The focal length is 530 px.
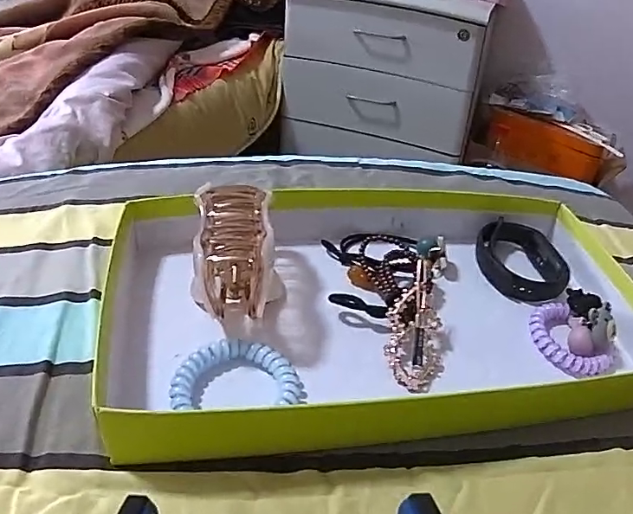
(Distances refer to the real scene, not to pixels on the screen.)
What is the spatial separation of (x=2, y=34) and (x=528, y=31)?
50.01 inches

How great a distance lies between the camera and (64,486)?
170 mm

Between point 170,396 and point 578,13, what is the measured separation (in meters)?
1.398

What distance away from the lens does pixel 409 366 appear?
9.27 inches

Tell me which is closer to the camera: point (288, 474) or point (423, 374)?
point (288, 474)

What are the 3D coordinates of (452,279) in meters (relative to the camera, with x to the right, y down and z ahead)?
(0.077, 0.011, 0.298)

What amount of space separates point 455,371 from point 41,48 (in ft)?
3.106

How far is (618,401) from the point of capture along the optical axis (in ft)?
0.727

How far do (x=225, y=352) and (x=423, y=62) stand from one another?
0.880 m

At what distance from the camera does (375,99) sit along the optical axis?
1036mm

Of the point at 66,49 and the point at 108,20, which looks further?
the point at 108,20

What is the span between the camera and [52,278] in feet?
0.891

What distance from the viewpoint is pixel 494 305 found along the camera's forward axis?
0.929ft

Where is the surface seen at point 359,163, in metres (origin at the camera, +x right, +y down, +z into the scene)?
(0.034, -0.074, 0.411)

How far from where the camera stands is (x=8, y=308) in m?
0.250

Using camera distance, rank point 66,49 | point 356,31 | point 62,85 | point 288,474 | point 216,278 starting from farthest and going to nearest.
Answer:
point 356,31 → point 66,49 → point 62,85 → point 216,278 → point 288,474

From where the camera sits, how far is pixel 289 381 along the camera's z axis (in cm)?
21.5

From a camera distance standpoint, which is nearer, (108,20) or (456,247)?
(456,247)

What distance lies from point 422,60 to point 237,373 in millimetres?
884

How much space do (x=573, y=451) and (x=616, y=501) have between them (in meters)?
0.031

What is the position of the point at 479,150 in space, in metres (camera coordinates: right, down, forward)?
(0.375, -0.258, 1.186)

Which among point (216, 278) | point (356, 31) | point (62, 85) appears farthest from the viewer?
point (356, 31)

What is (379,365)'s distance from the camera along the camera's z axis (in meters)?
0.237
